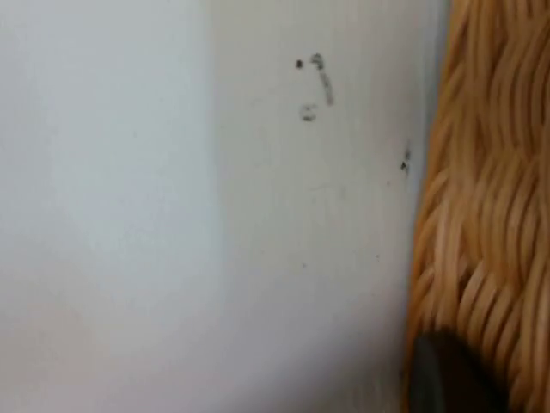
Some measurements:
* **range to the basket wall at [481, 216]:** 9.7 cm
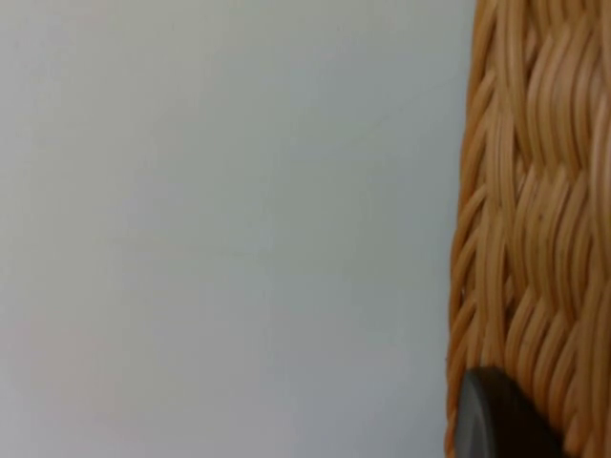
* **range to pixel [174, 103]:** 20.8 cm
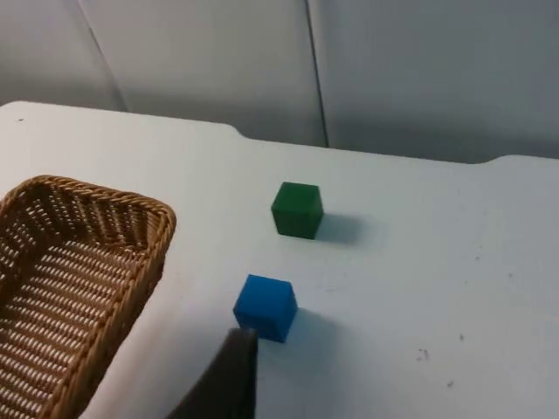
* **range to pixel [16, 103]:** 105.0 cm
